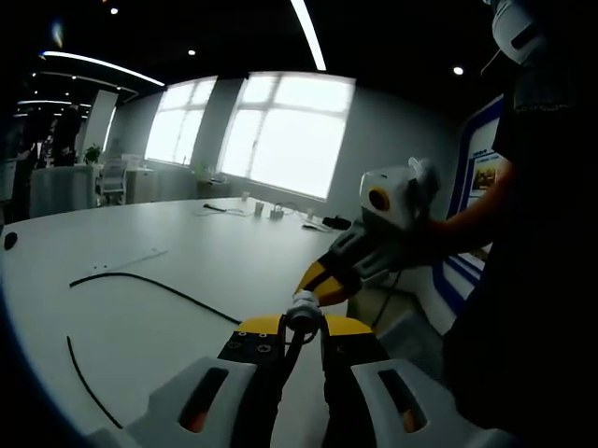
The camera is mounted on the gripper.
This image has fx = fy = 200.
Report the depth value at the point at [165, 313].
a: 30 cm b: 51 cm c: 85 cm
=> a
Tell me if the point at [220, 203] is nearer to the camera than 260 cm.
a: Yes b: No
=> a
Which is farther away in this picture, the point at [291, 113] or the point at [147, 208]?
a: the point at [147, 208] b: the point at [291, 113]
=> b
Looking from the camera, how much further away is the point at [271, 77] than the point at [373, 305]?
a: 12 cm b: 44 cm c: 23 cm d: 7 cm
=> b
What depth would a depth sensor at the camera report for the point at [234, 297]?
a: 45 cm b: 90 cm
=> a
